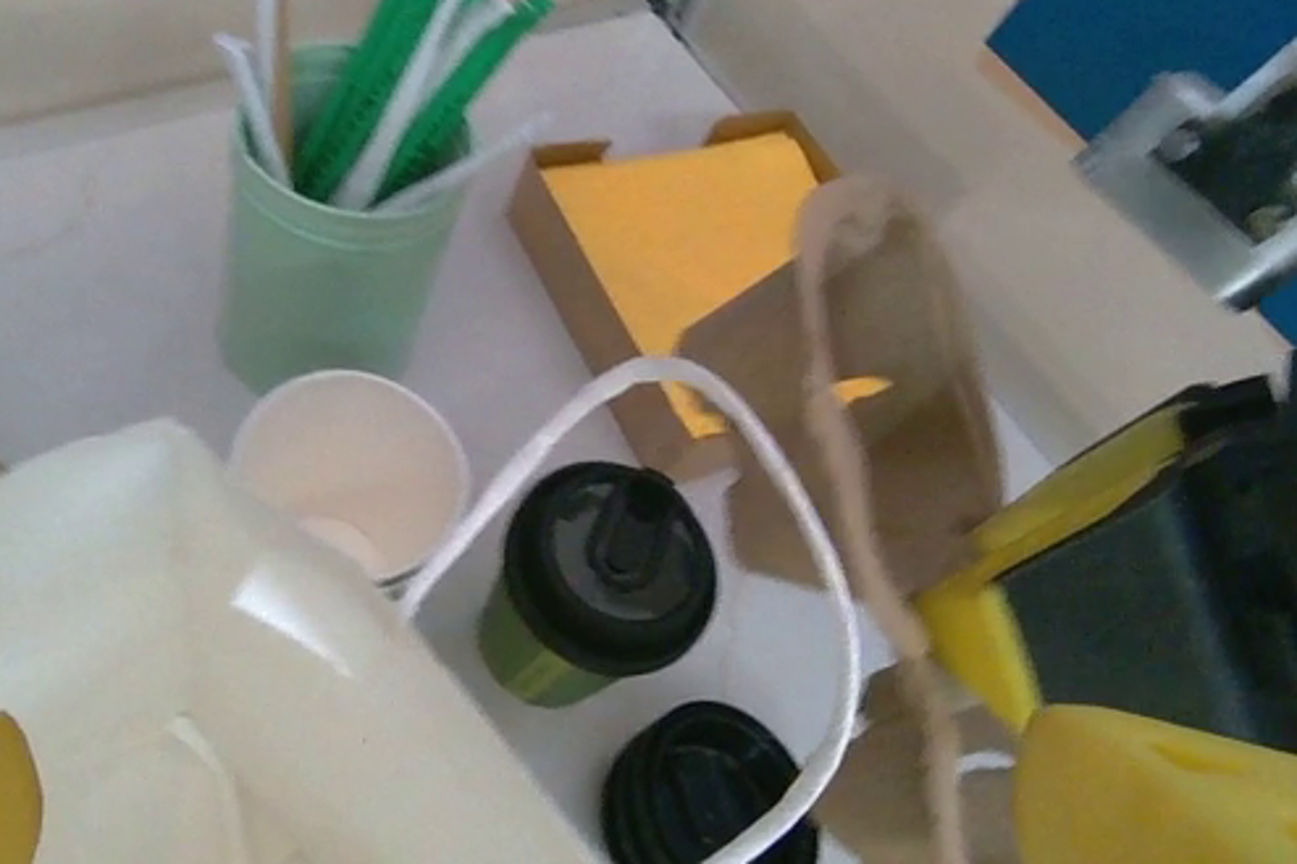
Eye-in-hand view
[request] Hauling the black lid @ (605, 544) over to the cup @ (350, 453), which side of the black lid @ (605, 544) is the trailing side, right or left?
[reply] right
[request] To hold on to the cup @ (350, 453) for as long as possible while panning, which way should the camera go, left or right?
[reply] left
